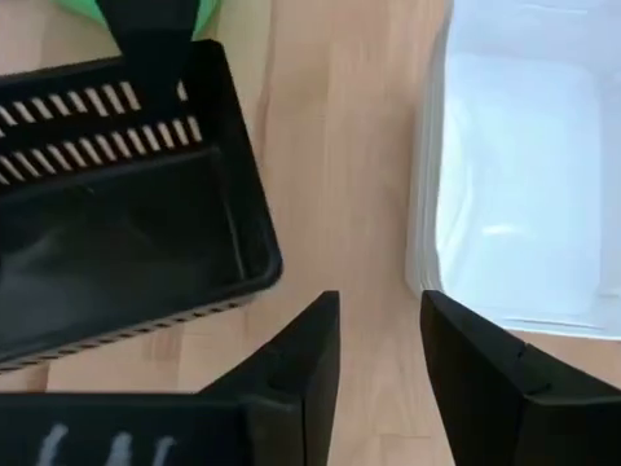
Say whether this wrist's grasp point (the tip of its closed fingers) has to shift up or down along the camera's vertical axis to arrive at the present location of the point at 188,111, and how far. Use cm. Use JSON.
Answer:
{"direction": "up", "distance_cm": 7.3}

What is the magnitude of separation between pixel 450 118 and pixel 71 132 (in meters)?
0.249

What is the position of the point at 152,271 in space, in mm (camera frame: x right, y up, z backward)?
(-74, -18, -203)

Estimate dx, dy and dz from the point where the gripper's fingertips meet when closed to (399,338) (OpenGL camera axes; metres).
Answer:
(0.048, -0.058, -0.198)

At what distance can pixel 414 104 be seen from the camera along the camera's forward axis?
33.0 cm

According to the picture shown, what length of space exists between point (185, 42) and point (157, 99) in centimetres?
3.2

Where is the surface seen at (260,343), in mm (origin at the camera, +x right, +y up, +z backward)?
(-36, -81, -310)

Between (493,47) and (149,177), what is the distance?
0.240 meters

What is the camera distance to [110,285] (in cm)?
20.3

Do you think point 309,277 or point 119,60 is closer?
point 119,60

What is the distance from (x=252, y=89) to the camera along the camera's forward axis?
0.337 m

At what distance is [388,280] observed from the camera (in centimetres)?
31.2

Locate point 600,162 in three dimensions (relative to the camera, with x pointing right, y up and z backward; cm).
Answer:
(20.0, 4.9, -27.6)

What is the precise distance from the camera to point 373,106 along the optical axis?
13.04 inches

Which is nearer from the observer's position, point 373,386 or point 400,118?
point 373,386

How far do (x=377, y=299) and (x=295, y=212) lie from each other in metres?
0.089

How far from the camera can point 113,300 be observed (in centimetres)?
20.1

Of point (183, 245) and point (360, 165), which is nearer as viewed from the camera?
point (183, 245)

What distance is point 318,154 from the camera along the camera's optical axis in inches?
12.90

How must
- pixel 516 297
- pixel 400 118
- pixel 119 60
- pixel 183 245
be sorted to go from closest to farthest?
pixel 119 60
pixel 183 245
pixel 516 297
pixel 400 118

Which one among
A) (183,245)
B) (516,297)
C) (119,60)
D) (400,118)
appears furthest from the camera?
(400,118)

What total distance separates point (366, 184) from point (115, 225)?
0.181m

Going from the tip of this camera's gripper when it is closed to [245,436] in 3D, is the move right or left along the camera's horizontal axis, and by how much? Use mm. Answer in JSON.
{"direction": "left", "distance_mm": 24}

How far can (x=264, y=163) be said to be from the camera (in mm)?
328

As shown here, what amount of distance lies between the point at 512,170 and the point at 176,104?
0.797 feet

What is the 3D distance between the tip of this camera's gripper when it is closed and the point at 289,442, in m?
0.062

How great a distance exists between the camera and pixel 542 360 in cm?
6.5
